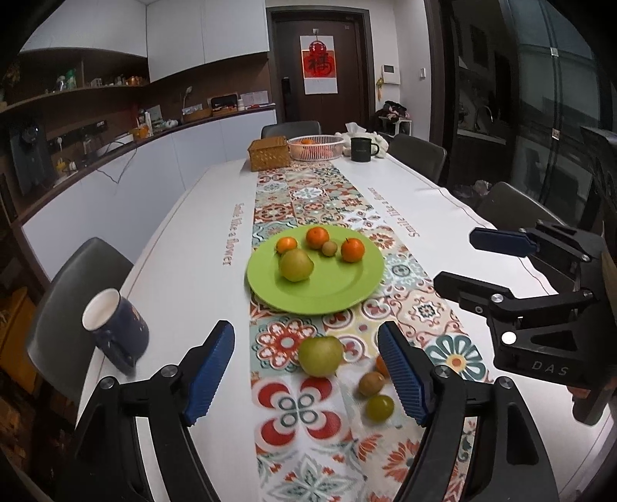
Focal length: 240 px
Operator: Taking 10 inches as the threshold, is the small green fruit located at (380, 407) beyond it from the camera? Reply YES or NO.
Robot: NO.
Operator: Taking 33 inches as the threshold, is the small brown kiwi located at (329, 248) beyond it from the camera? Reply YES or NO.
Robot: NO.
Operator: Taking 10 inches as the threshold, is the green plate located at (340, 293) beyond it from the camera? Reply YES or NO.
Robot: YES.
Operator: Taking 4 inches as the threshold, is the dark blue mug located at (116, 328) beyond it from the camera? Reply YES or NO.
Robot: YES.
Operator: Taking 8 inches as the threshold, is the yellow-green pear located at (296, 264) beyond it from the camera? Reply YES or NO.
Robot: YES.
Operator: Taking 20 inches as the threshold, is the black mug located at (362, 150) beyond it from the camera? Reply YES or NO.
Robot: YES.
